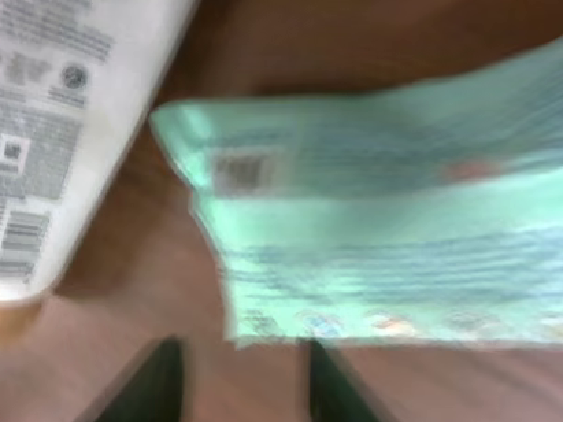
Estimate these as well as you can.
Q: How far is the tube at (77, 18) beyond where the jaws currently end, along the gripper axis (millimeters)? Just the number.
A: 65
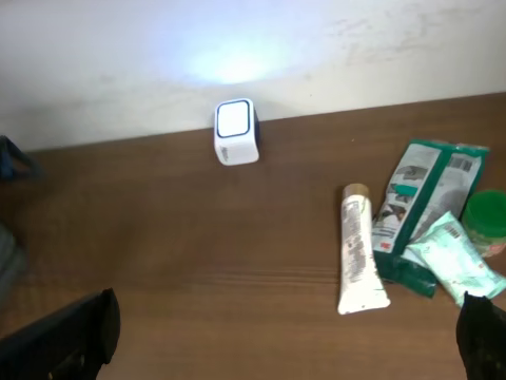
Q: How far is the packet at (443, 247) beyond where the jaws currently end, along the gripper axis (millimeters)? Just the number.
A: 328
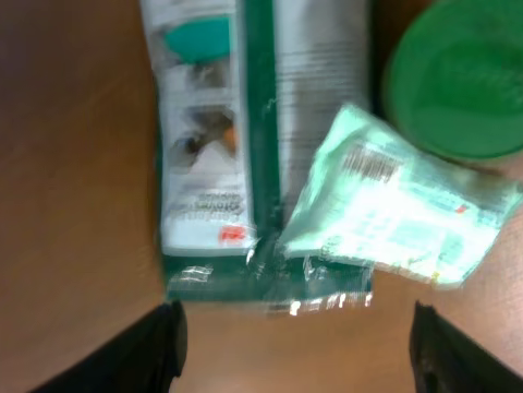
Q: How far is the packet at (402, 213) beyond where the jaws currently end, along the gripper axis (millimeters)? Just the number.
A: 88
